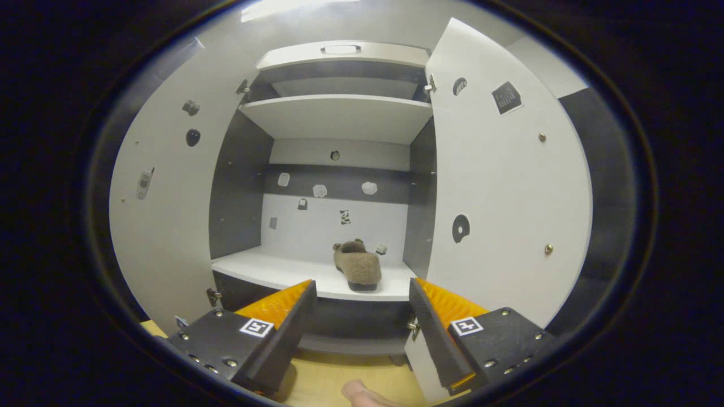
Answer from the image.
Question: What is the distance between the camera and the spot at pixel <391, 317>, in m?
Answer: 0.437 meters

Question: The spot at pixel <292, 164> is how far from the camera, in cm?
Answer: 58.1 centimeters

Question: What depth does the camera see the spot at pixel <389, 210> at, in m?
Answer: 0.576 meters

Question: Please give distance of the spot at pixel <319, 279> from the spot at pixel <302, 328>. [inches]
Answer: 11.0 inches

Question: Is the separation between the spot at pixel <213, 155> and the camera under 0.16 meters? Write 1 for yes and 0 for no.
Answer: 0

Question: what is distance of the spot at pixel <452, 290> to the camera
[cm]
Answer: 19.8 centimeters

